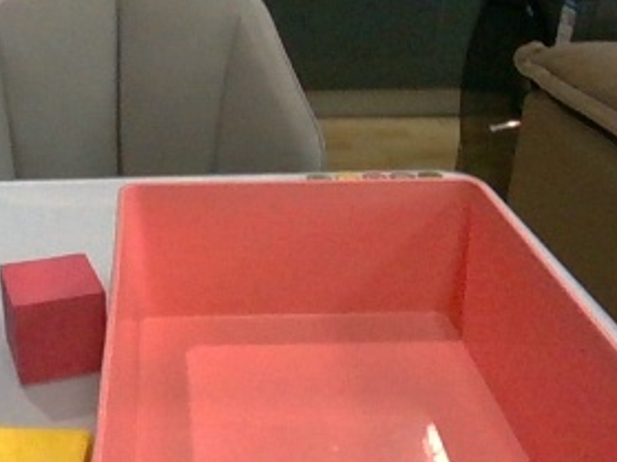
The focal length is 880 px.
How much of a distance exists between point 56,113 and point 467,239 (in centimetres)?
58.5

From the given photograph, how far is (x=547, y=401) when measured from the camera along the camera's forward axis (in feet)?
1.657

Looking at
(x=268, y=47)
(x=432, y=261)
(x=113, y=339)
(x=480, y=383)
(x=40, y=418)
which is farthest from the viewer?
(x=268, y=47)

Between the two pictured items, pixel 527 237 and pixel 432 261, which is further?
pixel 432 261

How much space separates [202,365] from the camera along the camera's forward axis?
0.582m

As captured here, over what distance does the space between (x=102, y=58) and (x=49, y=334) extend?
0.581 m

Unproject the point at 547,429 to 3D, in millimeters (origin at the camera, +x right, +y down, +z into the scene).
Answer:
(129, 110, 502)

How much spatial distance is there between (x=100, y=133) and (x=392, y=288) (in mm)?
530

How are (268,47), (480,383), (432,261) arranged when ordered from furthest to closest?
(268,47), (432,261), (480,383)

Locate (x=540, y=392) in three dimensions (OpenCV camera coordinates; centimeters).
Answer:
(12.7, 9.1, 51.2)

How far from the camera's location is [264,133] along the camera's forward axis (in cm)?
101.6

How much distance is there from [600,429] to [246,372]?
224mm

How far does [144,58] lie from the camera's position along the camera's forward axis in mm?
1049

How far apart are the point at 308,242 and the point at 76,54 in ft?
1.751

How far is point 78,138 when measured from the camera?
1.043 m

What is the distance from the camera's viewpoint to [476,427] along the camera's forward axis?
54.7 centimetres

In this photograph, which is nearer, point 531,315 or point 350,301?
point 531,315

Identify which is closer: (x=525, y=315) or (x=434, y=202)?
(x=525, y=315)

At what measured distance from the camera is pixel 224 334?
62.1 cm

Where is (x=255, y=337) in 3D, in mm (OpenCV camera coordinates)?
(-38, 75, 621)

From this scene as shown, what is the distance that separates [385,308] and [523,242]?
0.137m

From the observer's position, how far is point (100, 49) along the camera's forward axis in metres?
1.045

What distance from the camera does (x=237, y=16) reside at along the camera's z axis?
41.48 inches
